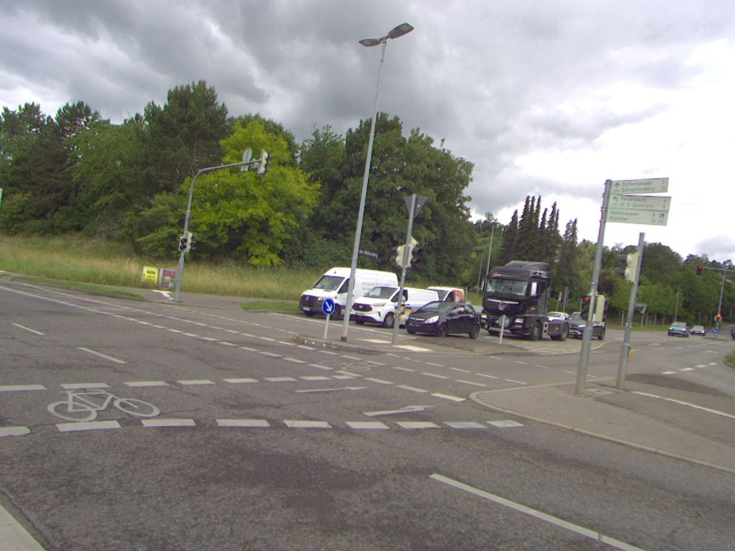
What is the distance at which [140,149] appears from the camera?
47698mm

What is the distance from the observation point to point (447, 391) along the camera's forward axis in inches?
347

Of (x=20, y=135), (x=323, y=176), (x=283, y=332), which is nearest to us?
(x=283, y=332)

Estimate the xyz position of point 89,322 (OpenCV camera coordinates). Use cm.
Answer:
(-671, 109, 1288)

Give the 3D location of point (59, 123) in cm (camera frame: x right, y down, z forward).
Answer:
(-3064, -1452, 5358)

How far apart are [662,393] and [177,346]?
10.2 meters

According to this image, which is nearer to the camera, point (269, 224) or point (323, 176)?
point (269, 224)

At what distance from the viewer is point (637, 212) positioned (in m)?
9.66

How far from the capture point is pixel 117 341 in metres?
10.3

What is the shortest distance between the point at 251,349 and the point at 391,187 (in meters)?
39.9

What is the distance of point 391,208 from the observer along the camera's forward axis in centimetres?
5025

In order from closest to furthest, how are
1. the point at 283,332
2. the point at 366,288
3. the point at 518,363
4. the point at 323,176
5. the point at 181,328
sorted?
the point at 181,328 → the point at 518,363 → the point at 283,332 → the point at 366,288 → the point at 323,176

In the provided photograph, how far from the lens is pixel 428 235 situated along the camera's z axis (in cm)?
5123

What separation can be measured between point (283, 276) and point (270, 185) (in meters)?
7.36

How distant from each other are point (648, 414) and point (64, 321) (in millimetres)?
12260

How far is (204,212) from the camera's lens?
138ft

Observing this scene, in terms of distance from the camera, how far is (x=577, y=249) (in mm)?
77405

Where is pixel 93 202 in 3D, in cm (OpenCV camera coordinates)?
(-2782, -714, 5449)

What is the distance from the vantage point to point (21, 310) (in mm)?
13784

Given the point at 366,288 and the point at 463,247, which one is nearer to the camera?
the point at 366,288

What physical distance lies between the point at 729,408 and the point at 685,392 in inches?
68.4

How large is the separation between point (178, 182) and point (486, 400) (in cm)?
4393

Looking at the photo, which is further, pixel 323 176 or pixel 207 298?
pixel 323 176
